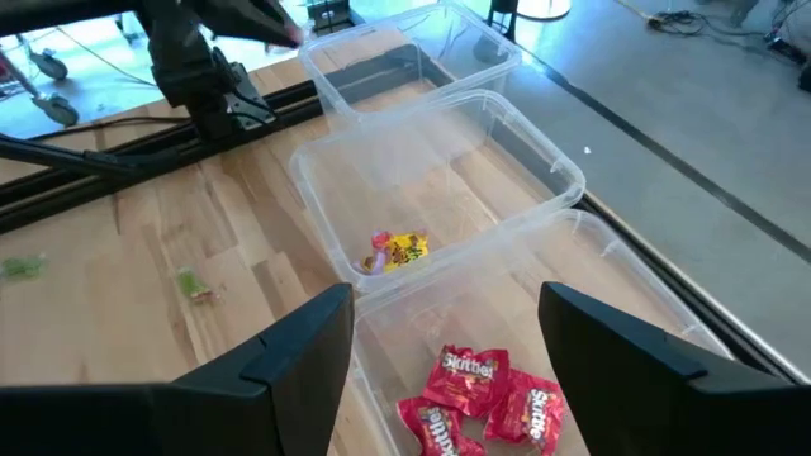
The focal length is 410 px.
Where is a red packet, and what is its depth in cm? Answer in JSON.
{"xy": [469, 379], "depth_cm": 41.8}
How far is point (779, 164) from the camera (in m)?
1.863
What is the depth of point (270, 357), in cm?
6.5
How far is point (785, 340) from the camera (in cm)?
135.1
